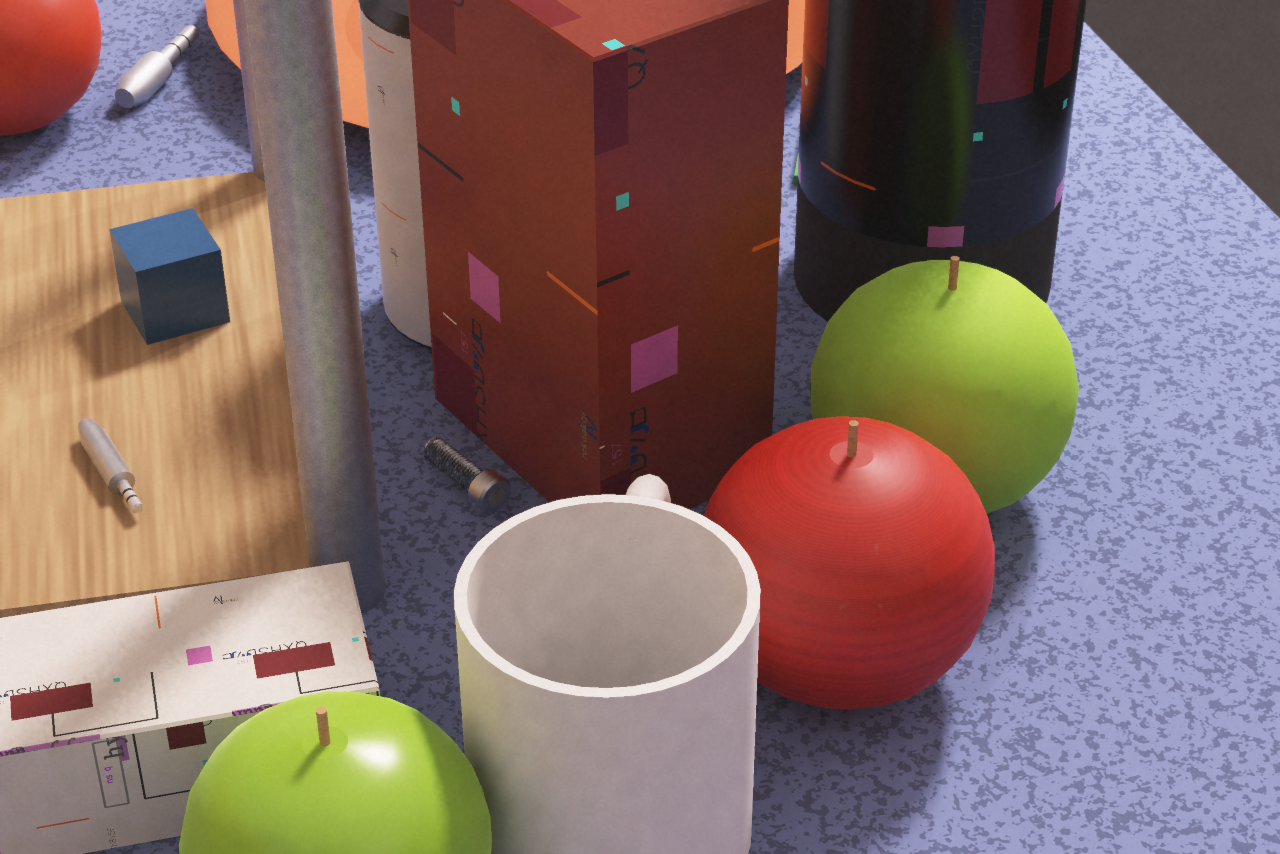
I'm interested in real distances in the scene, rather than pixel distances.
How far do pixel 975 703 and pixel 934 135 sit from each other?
0.608 ft

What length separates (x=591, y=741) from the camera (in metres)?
0.541

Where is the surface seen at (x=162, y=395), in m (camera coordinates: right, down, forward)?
(-0.150, -0.010, 0.742)

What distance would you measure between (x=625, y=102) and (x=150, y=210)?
274 millimetres

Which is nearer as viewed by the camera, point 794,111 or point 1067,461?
point 1067,461

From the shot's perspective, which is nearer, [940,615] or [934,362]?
[940,615]

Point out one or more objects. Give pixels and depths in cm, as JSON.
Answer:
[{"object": "block", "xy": [170, 275], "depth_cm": 75.3}, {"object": "plug", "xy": [109, 462], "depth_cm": 70.2}]

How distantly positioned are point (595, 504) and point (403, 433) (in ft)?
0.555

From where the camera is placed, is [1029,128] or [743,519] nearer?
[743,519]

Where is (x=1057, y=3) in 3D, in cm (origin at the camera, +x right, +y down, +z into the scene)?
(12.6, -12.8, 71.5)

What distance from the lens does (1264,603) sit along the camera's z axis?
678 millimetres

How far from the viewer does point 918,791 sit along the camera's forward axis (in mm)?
620

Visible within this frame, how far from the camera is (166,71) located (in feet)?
3.001

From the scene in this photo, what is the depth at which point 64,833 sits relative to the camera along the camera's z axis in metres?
0.597

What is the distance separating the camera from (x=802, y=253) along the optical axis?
0.794m

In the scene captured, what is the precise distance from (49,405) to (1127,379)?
1.125ft

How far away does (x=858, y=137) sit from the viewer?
741 mm

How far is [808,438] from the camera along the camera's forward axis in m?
0.623
